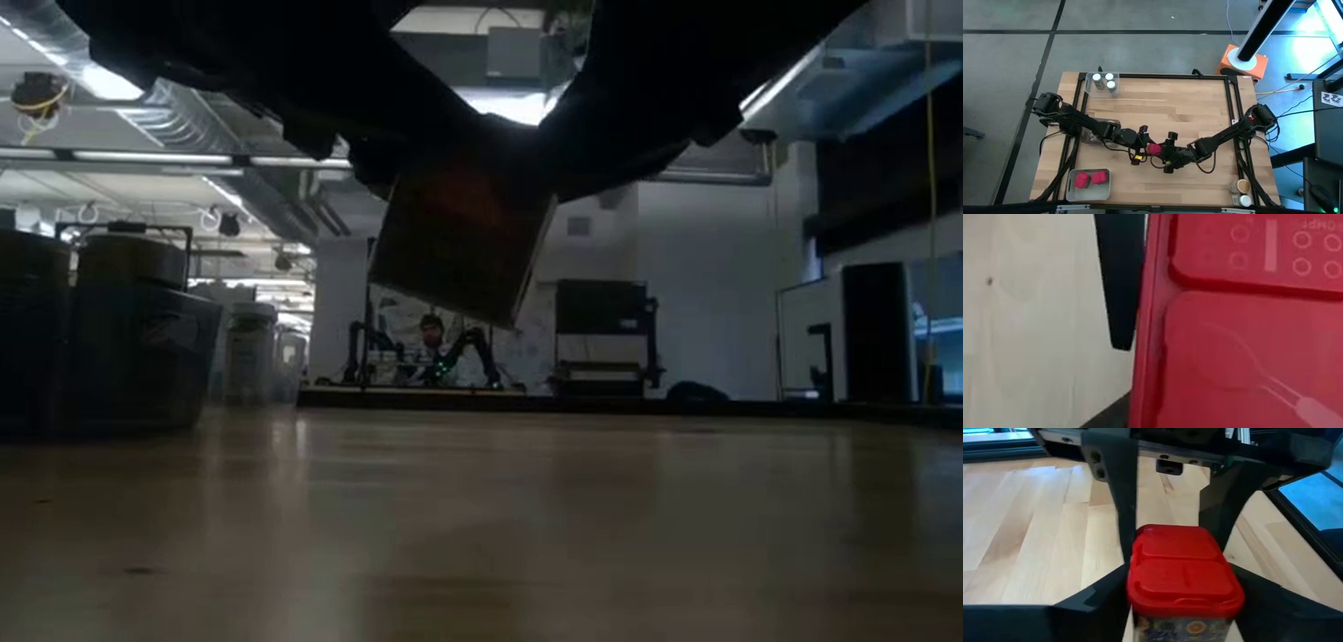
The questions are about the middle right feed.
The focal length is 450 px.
Can you see whether the red lid located at <1258, 336> or the surface at <1085, 367> is farther from the camera? Use a full sentence.
Depth comparison of the red lid located at <1258, 336> and the surface at <1085, 367>: the farther is the surface at <1085, 367>.
Give me the range from the camera to the surface at <1306, 350>. Use a full sentence.
The surface at <1306, 350> lies at roughly 7.8 centimetres from the camera.
what is distance between the red lid located at <1258, 336> and the surface at <1205, 310>
Use a full sentence.
The actual distance between the red lid located at <1258, 336> and the surface at <1205, 310> is close to 1.0 centimetres.
how far the surface at <1023, 224> from the surface at <1085, 367>
Use a full sentence.
The Euclidean distance from the surface at <1023, 224> to the surface at <1085, 367> measures 10.2 centimetres.
